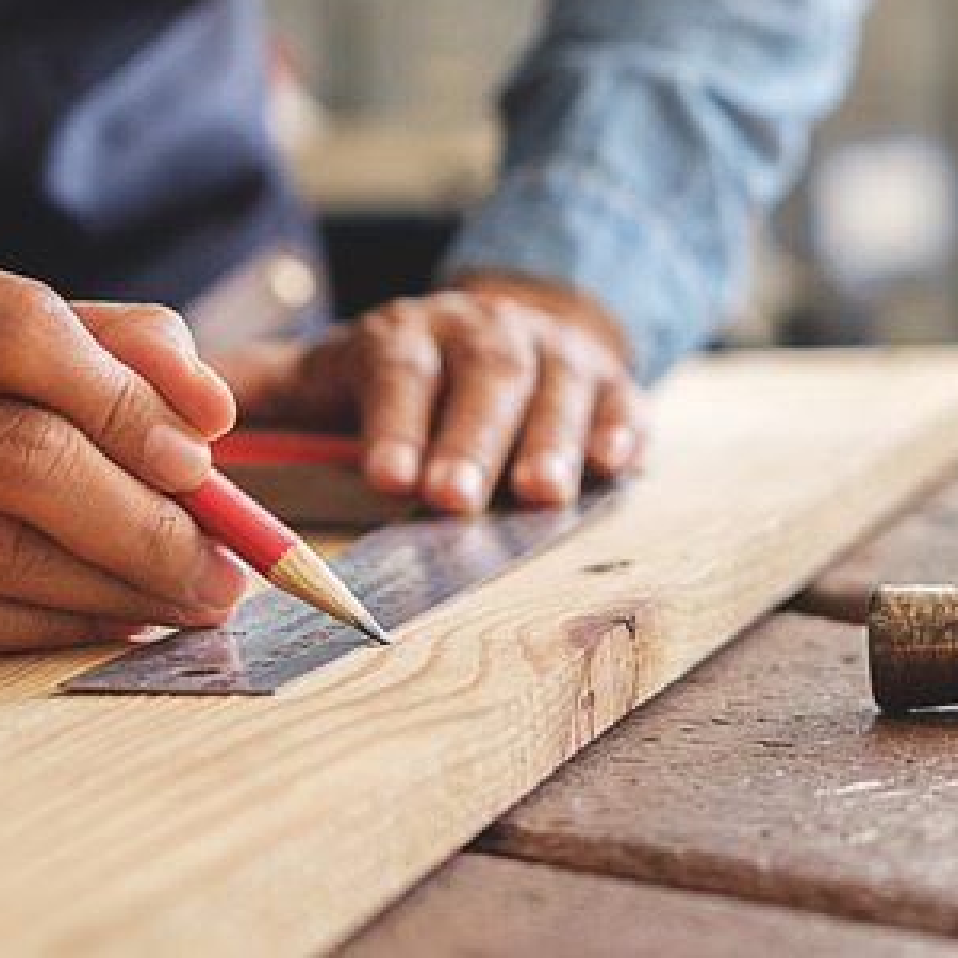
- depth at pixel 541,237 (inches): 32.5
- distance from camera to the metal ruler at 314,637 (inches): 23.3
- pixel 103,11 z-depth (inches): 33.1
- estimated depth of pixel 75,343 (inches): 22.4
